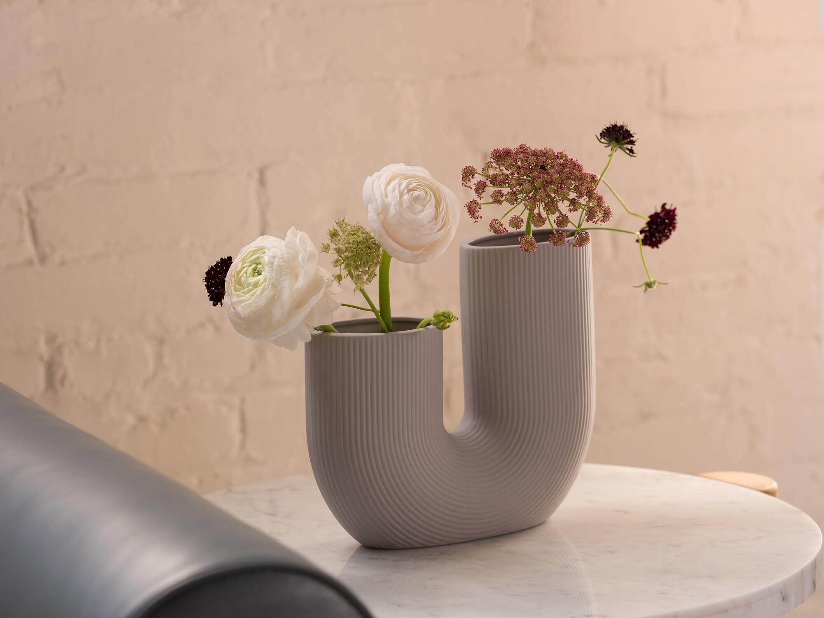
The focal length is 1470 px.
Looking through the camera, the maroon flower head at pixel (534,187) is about 108.2 centimeters away.
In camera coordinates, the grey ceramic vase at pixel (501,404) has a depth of 113.0 centimeters.
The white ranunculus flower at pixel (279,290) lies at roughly 100.1 centimeters from the camera.
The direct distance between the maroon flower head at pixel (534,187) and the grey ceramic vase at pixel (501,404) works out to 17.1 centimeters.
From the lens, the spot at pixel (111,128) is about 149.9 centimeters away.
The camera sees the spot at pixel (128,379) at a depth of 152.6 centimeters.
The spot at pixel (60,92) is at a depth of 147.3 centimeters.
